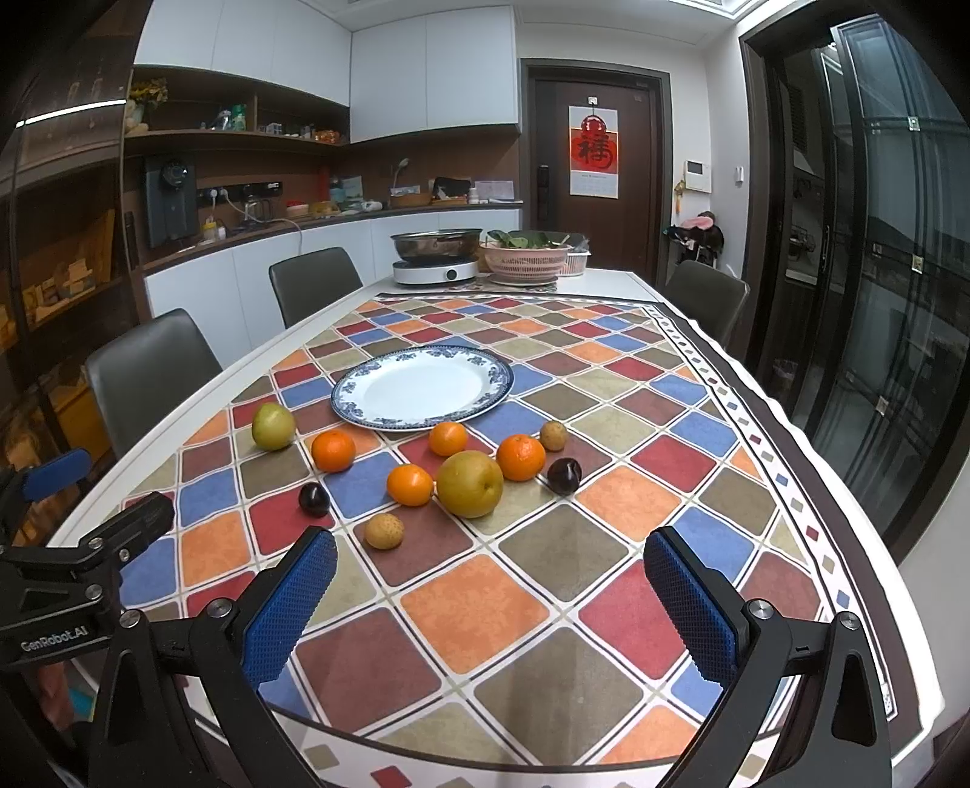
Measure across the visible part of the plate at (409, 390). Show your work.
Actual size ≈ 21.5 cm
Edges: (331, 405), (510, 369)
Size in pixels = √((510 − 331)² + (405 − 369)²) = 183 px
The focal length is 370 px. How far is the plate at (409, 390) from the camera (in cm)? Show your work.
Depth = focal length × actual size / size in pixels = 370 × 21.5 / 183 = 43.5 cm
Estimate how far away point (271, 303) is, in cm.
121.9
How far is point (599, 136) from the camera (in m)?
1.87
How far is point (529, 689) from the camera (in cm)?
15.7
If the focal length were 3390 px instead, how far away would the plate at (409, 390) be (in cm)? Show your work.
Depth = focal length × actual size / size in pixels = 3390 × 21.5 / 183 = 398.3 cm
